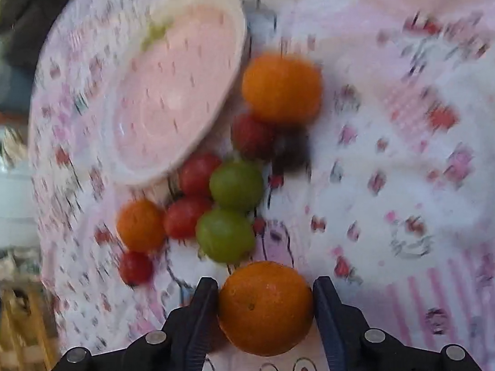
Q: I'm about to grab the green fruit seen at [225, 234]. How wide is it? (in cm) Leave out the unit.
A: 3.1
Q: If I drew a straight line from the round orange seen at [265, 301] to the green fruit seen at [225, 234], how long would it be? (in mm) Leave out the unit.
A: 56
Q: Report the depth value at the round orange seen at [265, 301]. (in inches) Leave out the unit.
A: 3.9
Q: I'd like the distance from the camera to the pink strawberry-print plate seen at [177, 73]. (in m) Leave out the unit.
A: 0.232
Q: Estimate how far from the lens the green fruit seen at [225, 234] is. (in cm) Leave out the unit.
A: 14.7
